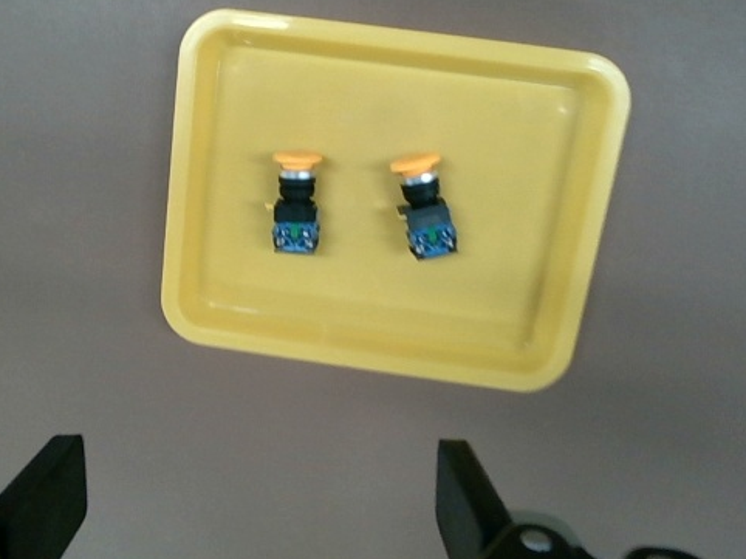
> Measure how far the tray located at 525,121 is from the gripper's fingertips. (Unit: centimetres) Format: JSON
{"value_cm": 37.9}
